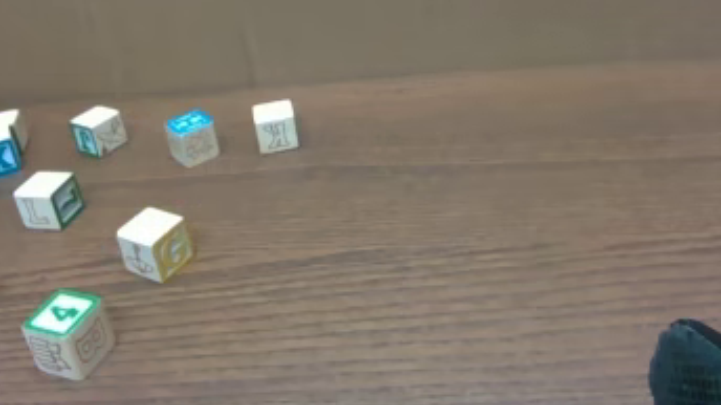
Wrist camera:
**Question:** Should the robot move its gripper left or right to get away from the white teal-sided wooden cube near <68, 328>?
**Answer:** right

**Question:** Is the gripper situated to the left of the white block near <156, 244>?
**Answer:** nope

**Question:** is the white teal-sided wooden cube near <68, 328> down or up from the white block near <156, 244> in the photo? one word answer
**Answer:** down

